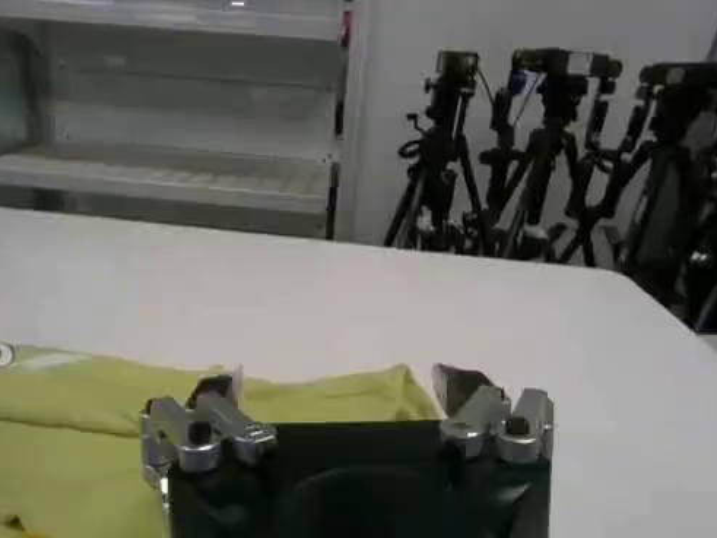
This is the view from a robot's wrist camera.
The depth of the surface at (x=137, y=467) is 0.275 m.
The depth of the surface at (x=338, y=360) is 0.401 m.
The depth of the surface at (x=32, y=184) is 1.125 m.
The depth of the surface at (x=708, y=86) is 1.101 m.
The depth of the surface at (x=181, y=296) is 0.474 m.
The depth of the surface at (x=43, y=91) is 1.392 m.
